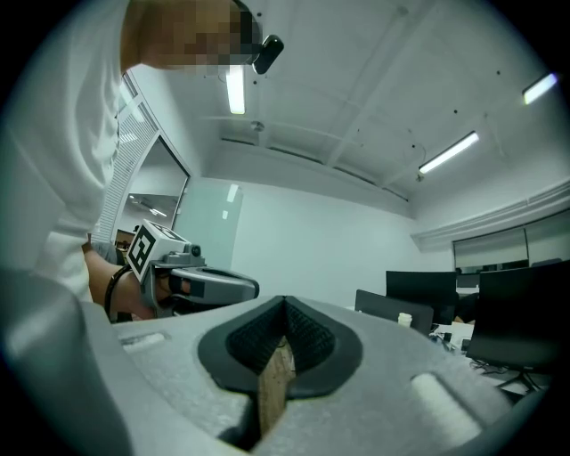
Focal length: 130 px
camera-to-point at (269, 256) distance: 169 cm
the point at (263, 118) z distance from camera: 179 cm
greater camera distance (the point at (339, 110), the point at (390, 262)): The point at (390, 262)
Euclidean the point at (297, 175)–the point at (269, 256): 135 cm
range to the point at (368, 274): 188 cm
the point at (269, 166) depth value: 206 cm
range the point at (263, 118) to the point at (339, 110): 120 cm
